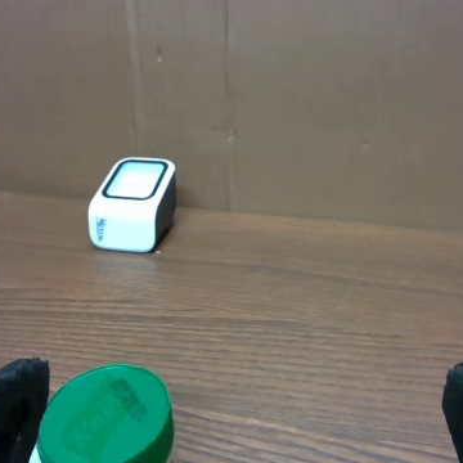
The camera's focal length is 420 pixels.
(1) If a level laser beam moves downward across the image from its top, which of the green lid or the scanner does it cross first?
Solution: The scanner.
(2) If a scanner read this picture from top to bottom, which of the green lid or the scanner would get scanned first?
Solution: The scanner.
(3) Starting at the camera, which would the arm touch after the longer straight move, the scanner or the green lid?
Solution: The scanner.
